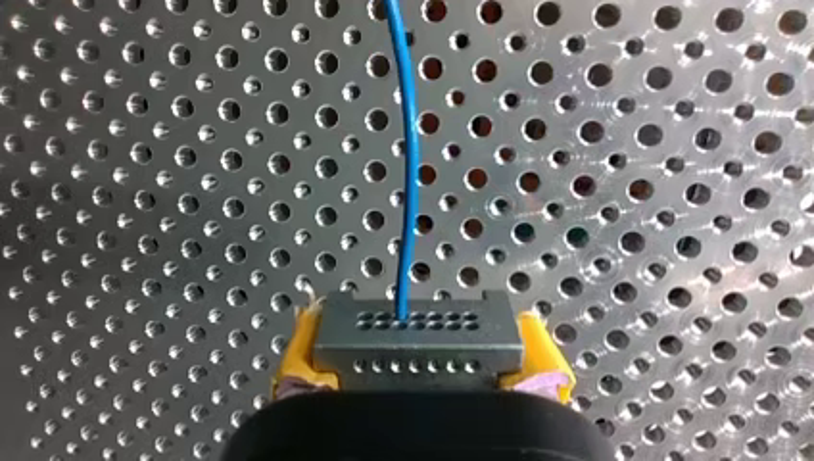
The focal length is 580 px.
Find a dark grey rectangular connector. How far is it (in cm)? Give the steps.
Location: (448, 350)
Edge pixels: (315, 340), (521, 340)
Size in pixels = 521 - 315 = 206 px
True size: about 4.4 cm
Distance = focal length * true size / size in pixels = 580 * 4.4 / 206 = 12.4 cm
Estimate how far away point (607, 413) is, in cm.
24.2
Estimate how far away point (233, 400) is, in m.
0.270
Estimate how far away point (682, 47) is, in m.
0.201
